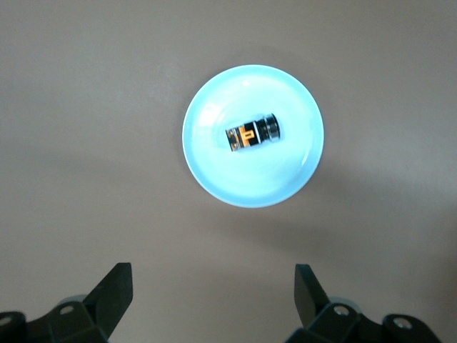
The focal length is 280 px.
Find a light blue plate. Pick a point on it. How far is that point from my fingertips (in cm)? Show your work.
Where the fingertips would meet: pixel (213, 279), depth ≈ 16.4 cm
Light blue plate: pixel (259, 175), depth ≈ 38.4 cm
Forward = object depth − fingertip depth = 38.4 − 16.4 = 22.0 cm
Right of the fingertips ≈ 5.0 cm
Down from the fingertips ≈ -6.1 cm
Total distance = √(forward² + right² + down²) = √(22.0² + 5.0² + (-6.1)²) = 23.4 cm
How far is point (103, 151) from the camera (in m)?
0.388
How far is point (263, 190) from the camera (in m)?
0.386
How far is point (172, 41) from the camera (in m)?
0.365
